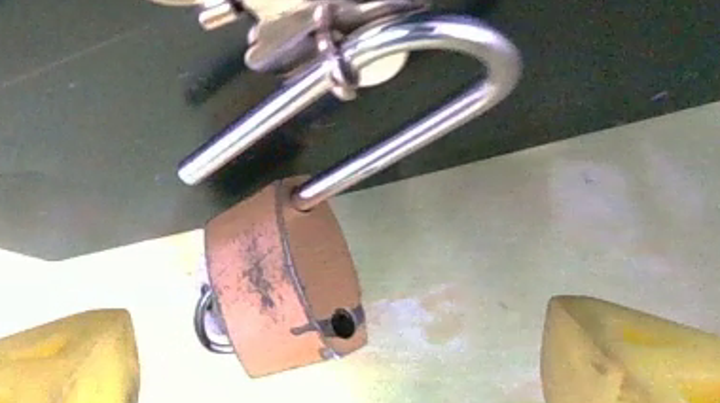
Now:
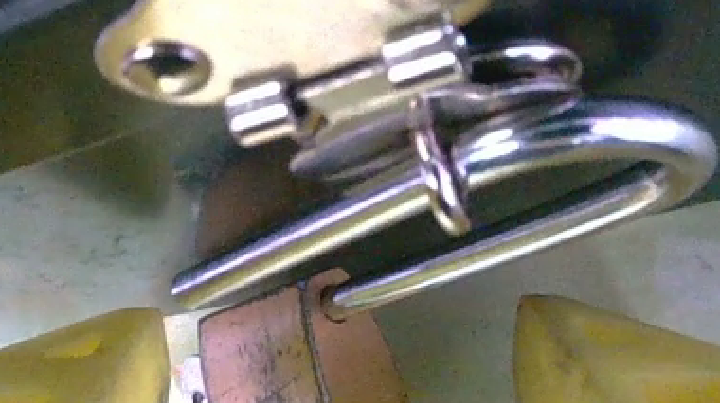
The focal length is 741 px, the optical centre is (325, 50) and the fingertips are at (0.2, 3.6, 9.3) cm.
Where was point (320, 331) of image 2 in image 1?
[289, 216]
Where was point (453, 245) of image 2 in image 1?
[375, 144]
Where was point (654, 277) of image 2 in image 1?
[549, 188]
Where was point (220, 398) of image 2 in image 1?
[218, 276]
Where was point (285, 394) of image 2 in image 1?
[262, 264]
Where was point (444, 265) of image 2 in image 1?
[369, 159]
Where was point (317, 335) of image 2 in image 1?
[286, 218]
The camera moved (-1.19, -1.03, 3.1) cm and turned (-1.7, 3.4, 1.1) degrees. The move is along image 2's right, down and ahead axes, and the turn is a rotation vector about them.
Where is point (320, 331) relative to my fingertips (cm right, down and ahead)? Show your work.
Same point in image 1: (289, 216)
Lens distortion: small
Corrected for the turn = (289, 216) rotated by (1.7, -3.4, -1.1) degrees = (248, 195)
Parallax in y = 195 - 331 = -136 px
Pixels from centre = 195 - 50 = 145 px
Depth = (focal length × move down - pixels from centre × move ahead) / parallax = (741 × (-1.03) - 145 × 3.1) / (-136) = (-763.23 - 449.5) / (-136) = -1212.73 / (-136) = 8.9 cm
Right of the camera = (x - centre x) × depth / focal length = (320 - 325) × 8.9 / 741 = -0.1 cm
Down from the camera = (y - centre y) × depth / focal length = (331 - 50) × 8.9 / 741 = 3.4 cm
From the fingertips = (right, down, depth) - fingertips = (-0.1, 3.4, 8.9) - (0.2, 3.6, 9.3) = (-0.3, -0.2, -0.4) cm
Would the fingertips close on that exact spot? yes
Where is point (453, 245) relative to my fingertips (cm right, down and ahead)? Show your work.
Same point in image 1: (375, 144)
Lens distortion: small
Corrected for the turn = (375, 144) rotated by (1.7, -3.4, -1.1) degrees = (332, 121)
Parallax in y = 121 - 245 = -124 px
Pixels from centre = 121 - 50 = 71 px
Depth = (focal length × move down - pixels from centre × move ahead) / parallax = (741 × (-1.03) - 71 × 3.1) / (-124) = (-763.23 - 220.1) / (-124) = -983.33 / (-124) = 7.9 cm
Right of the camera = (x - centre x) × depth / focal length = (453 - 325) × 7.9 / 741 = 1.4 cm
Down from the camera = (y - centre y) × depth / focal length = (245 - 50) × 7.9 / 741 = 2.1 cm
From the fingertips = (right, down, depth) - fingertips = (1.4, 2.1, 7.9) - (0.2, 3.6, 9.3) = (1.2, -1.5, -1.4) cm
Would the fingertips close on that exact spot? no
